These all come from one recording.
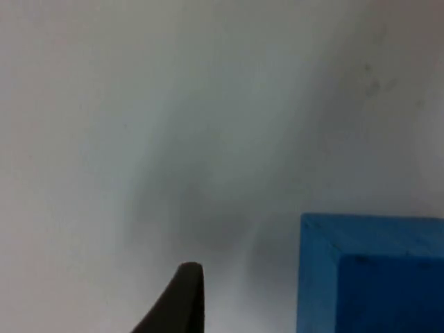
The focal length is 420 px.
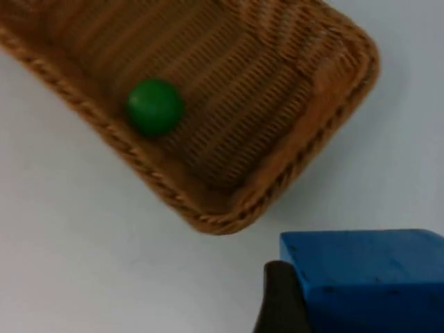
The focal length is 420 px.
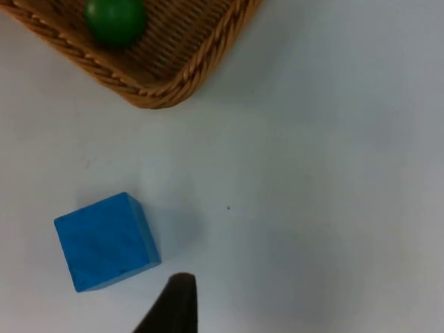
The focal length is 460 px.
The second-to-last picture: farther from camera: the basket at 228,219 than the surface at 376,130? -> No.
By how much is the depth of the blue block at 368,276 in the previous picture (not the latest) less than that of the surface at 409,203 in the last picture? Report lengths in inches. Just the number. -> 9.1
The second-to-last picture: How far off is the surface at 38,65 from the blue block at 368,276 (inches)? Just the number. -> 11.2
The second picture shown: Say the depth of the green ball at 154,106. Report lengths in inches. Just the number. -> 12.6
